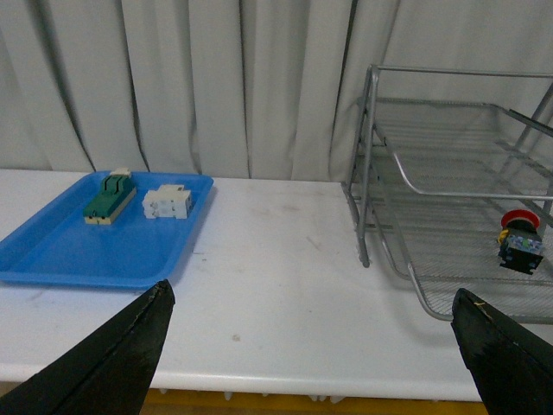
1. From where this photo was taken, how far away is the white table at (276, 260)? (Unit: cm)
52.2 cm.
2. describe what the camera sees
A blue tray holding a green-and-cream part and a white part sits left of a metal mesh rack with a black-and-red part on it, with a pale curtain behind.
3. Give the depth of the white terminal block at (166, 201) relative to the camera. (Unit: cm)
60.3 cm.
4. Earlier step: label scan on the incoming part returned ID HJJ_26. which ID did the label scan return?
The label scan returned HJJ_26.
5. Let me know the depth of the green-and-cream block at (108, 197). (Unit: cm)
61.8 cm.
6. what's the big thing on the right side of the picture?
a two-tier wire-mesh rack
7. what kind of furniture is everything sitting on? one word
table
